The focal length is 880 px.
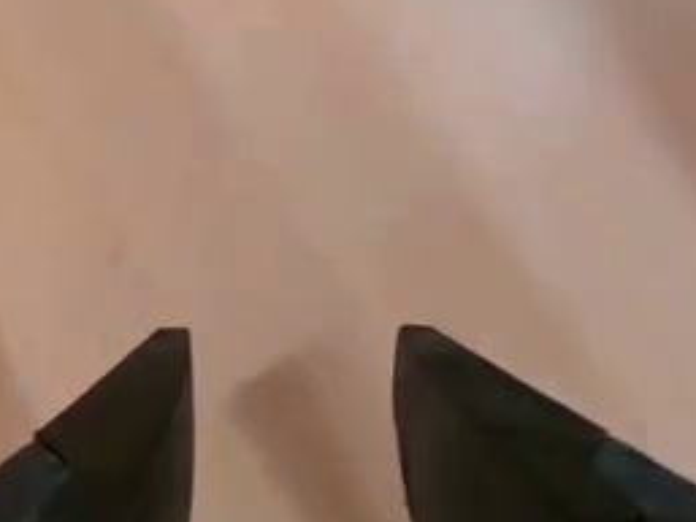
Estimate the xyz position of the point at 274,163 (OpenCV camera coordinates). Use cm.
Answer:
(-2.1, -2.7, 24.1)

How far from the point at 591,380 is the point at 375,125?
0.086 meters

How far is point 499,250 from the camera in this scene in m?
0.239

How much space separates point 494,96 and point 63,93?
121mm

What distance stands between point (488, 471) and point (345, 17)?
0.593ft

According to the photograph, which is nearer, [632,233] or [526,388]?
[526,388]

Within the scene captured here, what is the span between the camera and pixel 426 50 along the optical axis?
238 millimetres

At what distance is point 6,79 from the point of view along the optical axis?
24.5 cm

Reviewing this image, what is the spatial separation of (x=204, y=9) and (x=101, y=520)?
203 millimetres

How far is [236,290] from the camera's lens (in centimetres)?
24.3

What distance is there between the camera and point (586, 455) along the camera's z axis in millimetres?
76

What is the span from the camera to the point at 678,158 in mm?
236

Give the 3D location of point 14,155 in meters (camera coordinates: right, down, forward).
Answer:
(-0.098, -0.031, 0.246)

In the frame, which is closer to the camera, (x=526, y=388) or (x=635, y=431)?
(x=526, y=388)

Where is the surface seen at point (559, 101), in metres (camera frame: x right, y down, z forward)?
(0.053, -0.042, 0.237)

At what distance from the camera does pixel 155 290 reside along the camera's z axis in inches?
9.61

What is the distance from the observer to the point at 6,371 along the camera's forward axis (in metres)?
0.247

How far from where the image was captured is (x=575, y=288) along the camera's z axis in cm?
23.8
